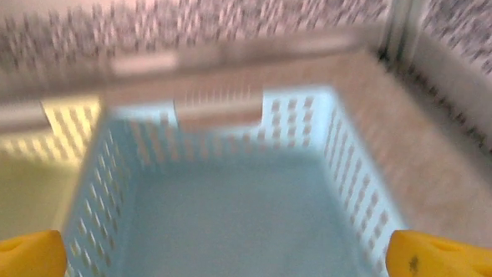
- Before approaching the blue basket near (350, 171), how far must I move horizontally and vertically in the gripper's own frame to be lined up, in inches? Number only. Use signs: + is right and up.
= [4.2, -3.4]
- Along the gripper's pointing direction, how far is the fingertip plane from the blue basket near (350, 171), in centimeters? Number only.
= 16.6
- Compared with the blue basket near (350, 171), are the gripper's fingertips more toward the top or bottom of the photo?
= bottom
